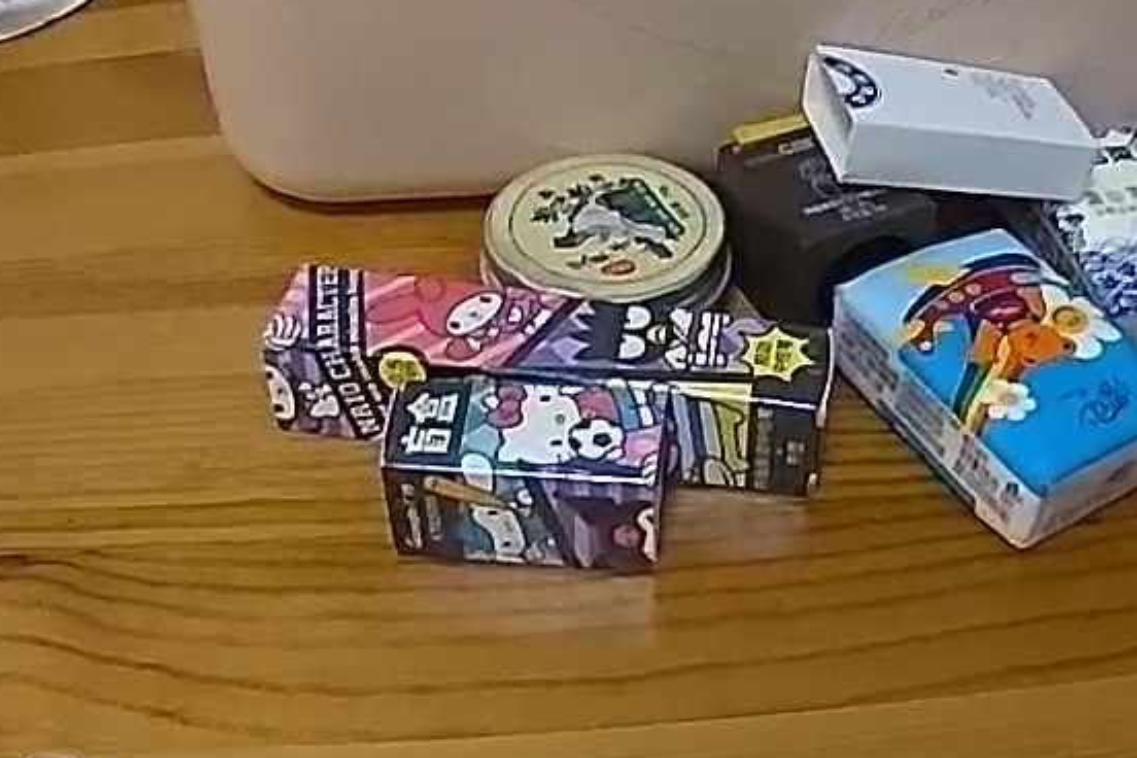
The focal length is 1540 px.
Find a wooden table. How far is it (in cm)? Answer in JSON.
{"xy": [202, 717], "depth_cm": 26.4}
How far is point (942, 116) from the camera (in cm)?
31.7
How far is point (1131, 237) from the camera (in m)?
0.323
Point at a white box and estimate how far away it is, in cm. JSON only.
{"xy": [944, 114], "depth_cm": 31.7}
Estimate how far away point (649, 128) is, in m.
0.347
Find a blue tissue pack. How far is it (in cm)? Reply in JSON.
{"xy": [1016, 382], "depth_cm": 29.1}
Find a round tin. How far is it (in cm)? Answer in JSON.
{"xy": [608, 227], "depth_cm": 33.0}
